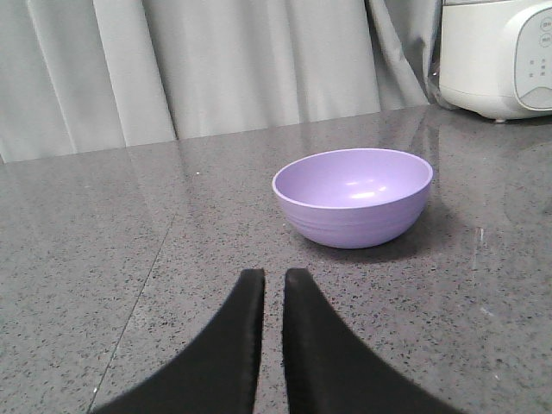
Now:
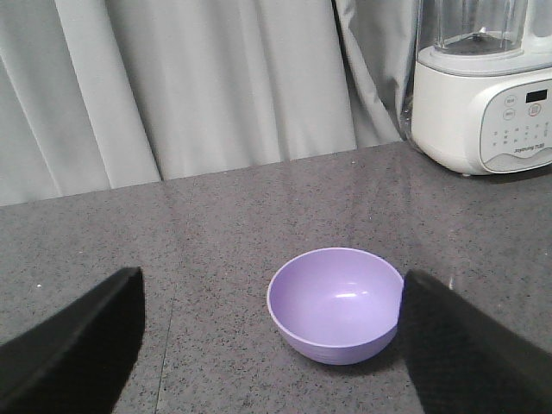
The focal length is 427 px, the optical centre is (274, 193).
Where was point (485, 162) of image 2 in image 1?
[521, 97]
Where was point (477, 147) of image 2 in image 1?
[512, 80]
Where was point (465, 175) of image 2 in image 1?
[499, 121]
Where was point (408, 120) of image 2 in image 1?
[436, 76]
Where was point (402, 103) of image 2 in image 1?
[429, 65]
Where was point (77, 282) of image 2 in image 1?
[77, 206]
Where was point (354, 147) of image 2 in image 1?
[378, 109]
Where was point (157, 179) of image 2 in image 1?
[172, 139]
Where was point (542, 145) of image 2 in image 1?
out of view
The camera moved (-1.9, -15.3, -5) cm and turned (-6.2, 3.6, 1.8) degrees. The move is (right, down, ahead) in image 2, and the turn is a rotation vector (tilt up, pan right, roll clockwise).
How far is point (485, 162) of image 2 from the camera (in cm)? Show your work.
In image 1: (521, 97)
Lens distortion: small
Without the rotation = (521, 97) rotated by (6.2, -3.6, -1.8) degrees = (490, 44)
Parallax in y = 44 - 162 = -118 px
Pixels from centre = 44 - 193 = -149 px
Depth = (focal length × move down - pixels from centre × move ahead) / parallax = (427 × (-15.3) - (-149) × (-5)) / (-118) = (-6533.1 - 745) / (-118) = -7278.1 / (-118) = 61.7 cm
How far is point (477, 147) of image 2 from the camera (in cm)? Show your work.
In image 1: (512, 80)
Lens distortion: small
Without the rotation = (512, 80) rotated by (6.2, -3.6, -1.8) degrees = (481, 26)
Parallax in y = 26 - 147 = -121 px
Pixels from centre = 26 - 193 = -167 px
Depth = (focal length × move down - pixels from centre × move ahead) / parallax = (427 × (-15.3) - (-167) × (-5)) / (-121) = (-6533.1 - 835) / (-121) = -7368.1 / (-121) = 60.9 cm
